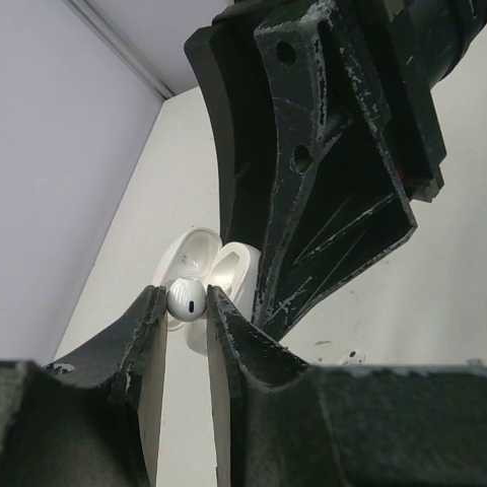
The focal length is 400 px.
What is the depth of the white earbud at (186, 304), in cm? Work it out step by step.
Physical size ≈ 1.5 cm
Edges: (186, 278), (186, 321)
Apparent size = 321 - 278 = 43 px
Depth = focal length · physical size / apparent size = 400 · 1.5 / 43 = 14.0 cm
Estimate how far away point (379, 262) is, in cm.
38.3
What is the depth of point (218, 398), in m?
0.108
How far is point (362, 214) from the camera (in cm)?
15.3
